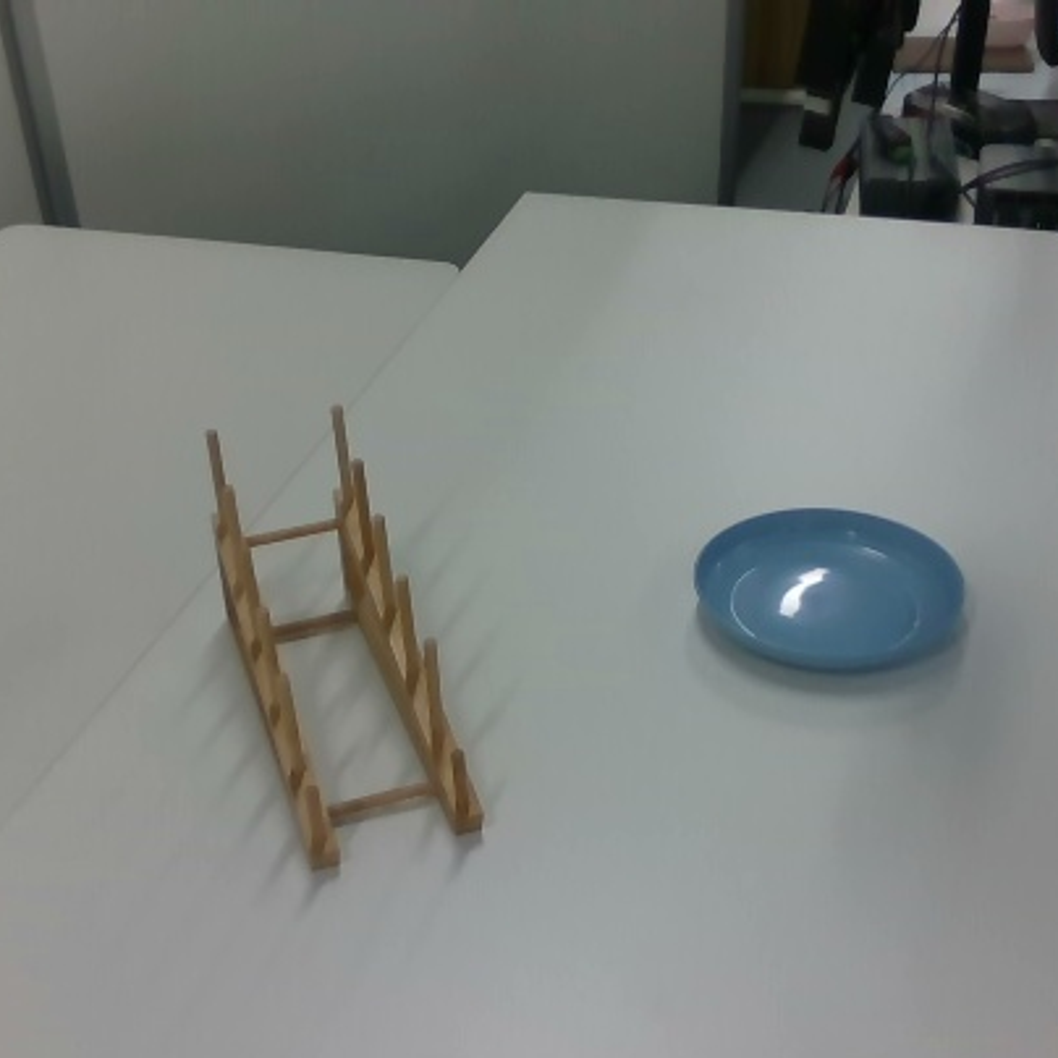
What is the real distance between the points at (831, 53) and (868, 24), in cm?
4.4
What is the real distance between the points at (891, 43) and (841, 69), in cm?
8.9
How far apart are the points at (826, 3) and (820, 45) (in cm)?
2.4
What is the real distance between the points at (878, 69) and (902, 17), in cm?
4.8
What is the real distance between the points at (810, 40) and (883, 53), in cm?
12.2
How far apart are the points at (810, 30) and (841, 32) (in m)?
0.020
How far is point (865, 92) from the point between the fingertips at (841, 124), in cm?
4.4
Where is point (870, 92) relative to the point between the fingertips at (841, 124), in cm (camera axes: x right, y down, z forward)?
2.6, -2.9, 2.2
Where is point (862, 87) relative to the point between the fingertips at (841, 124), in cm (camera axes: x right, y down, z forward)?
2.0, -3.3, 2.3
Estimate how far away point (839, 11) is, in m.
0.970
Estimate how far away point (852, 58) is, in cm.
100.6
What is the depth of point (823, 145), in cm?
103.9
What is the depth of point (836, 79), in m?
0.995
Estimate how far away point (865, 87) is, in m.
1.100
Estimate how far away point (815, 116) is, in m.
1.026
